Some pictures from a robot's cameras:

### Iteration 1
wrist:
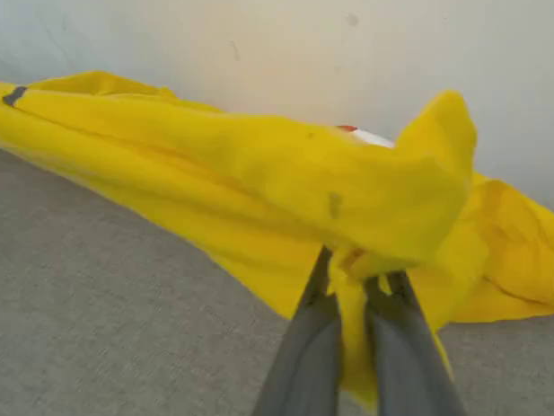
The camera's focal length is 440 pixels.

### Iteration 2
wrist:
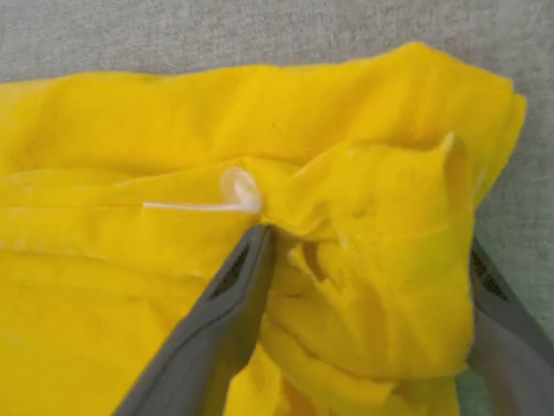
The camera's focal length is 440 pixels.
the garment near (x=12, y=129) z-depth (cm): 16
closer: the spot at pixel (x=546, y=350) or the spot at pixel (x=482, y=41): spot at pixel (x=546, y=350)
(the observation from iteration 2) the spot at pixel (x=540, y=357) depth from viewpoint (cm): 6

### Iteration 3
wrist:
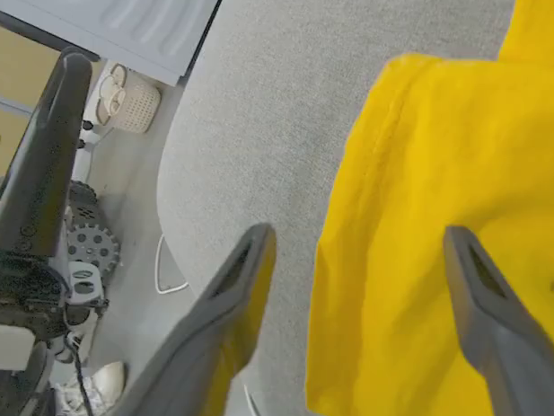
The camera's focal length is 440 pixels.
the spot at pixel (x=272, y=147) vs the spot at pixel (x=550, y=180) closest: spot at pixel (x=550, y=180)

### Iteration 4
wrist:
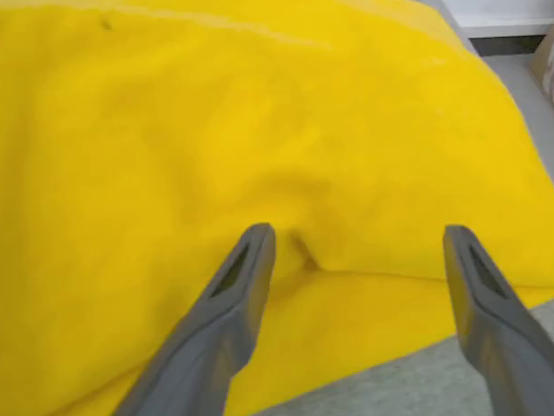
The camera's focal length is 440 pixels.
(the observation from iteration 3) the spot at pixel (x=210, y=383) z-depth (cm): 7
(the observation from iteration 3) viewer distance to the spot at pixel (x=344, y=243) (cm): 17
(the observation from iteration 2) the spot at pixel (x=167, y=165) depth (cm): 13
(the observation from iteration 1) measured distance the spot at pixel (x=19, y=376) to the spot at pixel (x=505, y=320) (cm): 22
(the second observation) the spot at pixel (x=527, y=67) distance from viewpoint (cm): 8
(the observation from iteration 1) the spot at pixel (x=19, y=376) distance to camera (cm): 22
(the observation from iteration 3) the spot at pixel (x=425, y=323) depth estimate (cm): 15
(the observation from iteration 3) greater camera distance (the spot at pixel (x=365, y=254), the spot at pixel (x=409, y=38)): spot at pixel (x=409, y=38)
